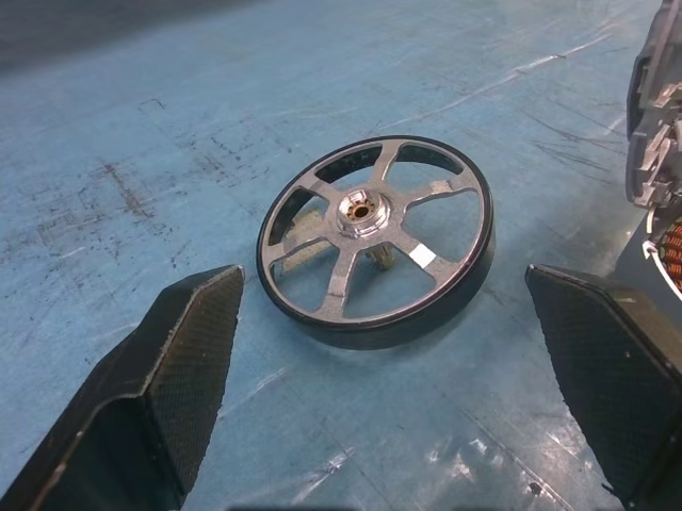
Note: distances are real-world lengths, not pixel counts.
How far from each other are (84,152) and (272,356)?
0.18 metres

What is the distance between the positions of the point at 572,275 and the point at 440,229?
9.2 cm

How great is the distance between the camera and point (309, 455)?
11.9 centimetres

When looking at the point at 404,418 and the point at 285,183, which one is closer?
the point at 404,418

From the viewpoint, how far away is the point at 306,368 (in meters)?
0.14

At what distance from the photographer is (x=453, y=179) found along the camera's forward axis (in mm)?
141

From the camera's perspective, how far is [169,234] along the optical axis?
0.607ft

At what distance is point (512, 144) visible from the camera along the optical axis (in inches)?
8.43

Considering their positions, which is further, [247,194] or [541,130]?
[541,130]

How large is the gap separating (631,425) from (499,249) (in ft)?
0.35

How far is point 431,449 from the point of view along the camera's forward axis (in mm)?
118

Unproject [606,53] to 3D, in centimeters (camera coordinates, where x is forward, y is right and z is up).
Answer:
(27.9, 18.3, 14.0)

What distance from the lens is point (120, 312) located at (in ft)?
0.52

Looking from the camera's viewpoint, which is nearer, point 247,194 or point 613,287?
point 613,287

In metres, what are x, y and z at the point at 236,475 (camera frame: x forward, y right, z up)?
(0.116, -0.029, -0.061)

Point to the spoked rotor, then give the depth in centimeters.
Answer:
(375, 238), 13.5 centimeters

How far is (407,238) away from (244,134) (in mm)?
144

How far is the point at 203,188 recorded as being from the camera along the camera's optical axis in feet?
0.67
